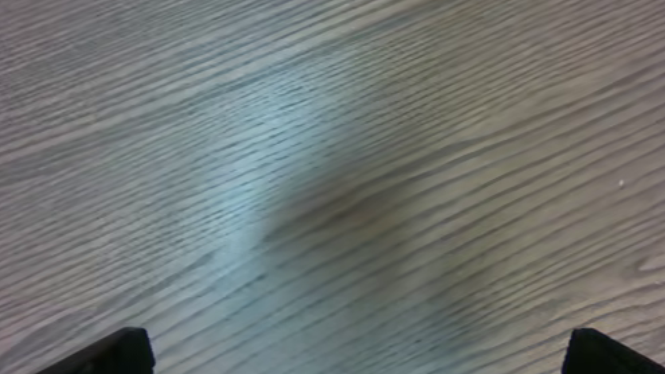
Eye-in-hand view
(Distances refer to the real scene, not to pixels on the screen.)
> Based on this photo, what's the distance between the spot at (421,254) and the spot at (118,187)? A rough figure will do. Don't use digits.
eighteen centimetres
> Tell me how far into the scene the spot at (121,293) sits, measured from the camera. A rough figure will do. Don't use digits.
twenty-six centimetres
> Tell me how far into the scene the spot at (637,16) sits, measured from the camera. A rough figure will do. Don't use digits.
twenty-five centimetres
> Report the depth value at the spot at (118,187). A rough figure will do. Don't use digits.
twenty-five centimetres
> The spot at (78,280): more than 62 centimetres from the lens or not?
no
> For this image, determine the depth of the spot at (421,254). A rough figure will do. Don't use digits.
twenty-six centimetres
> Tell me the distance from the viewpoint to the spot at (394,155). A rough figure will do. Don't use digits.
twenty-six centimetres
